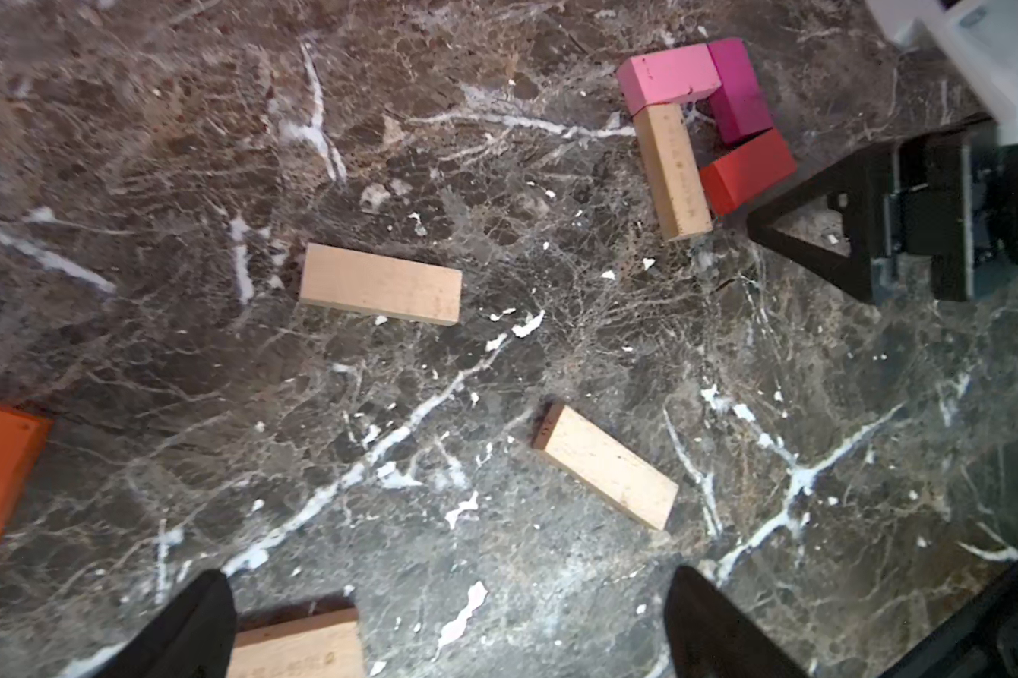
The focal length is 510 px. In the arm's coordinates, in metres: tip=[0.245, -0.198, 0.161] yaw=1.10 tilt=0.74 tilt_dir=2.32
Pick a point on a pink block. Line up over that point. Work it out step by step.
Pink block: at (671, 77)
Going straight down, the gripper lands at: (347, 494)
Offset right in the picture ≈ 0.184 m
Offset up in the picture ≈ 0.221 m
Picture right, in the arm's axes = (cos(yaw), sin(yaw)) = (cos(1.10), sin(1.10)) = (0.454, 0.891)
Picture up, in the arm's axes = (-sin(yaw), cos(yaw)) = (-0.891, 0.454)
Move = offset right × picture right + offset up × picture up = 0.184 × (0.454, 0.891) + 0.221 × (-0.891, 0.454) = (-0.113, 0.264) m
Goal = tip + move = (0.245, -0.198) + (-0.113, 0.264) = (0.132, 0.066) m
Distance to move = √((-0.113)² + 0.264²) = 0.287 m
Lined up already (within 0.02 m)? 0.287 ≥ 0.02, so no
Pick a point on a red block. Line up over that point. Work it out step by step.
Red block: at (757, 165)
Going straight down, the gripper lands at: (347, 494)
Offset right in the picture ≈ 0.242 m
Offset up in the picture ≈ 0.176 m
Picture right, in the arm's axes = (cos(yaw), sin(yaw)) = (cos(1.10), sin(1.10)) = (0.454, 0.891)
Picture up, in the arm's axes = (-sin(yaw), cos(yaw)) = (-0.891, 0.454)
Move = offset right × picture right + offset up × picture up = 0.242 × (0.454, 0.891) + 0.176 × (-0.891, 0.454) = (-0.047, 0.296) m
Goal = tip + move = (0.245, -0.198) + (-0.047, 0.296) = (0.198, 0.098) m
Distance to move = √((-0.047)² + 0.296²) = 0.300 m
Lined up already (within 0.02 m)? 0.300 ≥ 0.02, so no
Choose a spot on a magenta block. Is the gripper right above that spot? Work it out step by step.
Magenta block: at (738, 105)
Going straight down, the gripper lands at: (347, 494)
Offset right in the picture ≈ 0.232 m
Offset up in the picture ≈ 0.212 m
Picture right, in the arm's axes = (cos(yaw), sin(yaw)) = (cos(1.10), sin(1.10)) = (0.454, 0.891)
Picture up, in the arm's axes = (-sin(yaw), cos(yaw)) = (-0.891, 0.454)
Move = offset right × picture right + offset up × picture up = 0.232 × (0.454, 0.891) + 0.212 × (-0.891, 0.454) = (-0.084, 0.303) m
Goal = tip + move = (0.245, -0.198) + (-0.084, 0.303) = (0.161, 0.105) m
Distance to move = √((-0.084)² + 0.303²) = 0.314 m
Lined up (within 0.02 m)? 0.314 ≥ 0.02, so no
